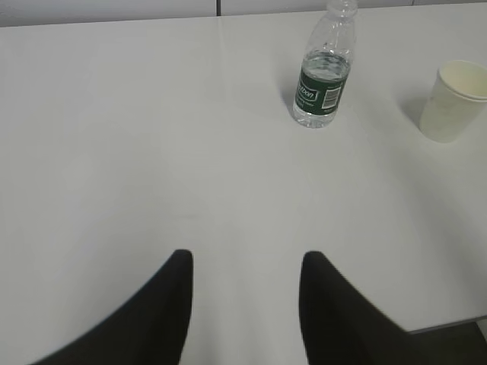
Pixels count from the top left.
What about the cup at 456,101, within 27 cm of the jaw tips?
No
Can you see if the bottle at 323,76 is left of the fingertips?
No
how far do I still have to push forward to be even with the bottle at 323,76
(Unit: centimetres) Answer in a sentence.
The approach depth from the fingertips to the bottle at 323,76 is about 35.0 cm.
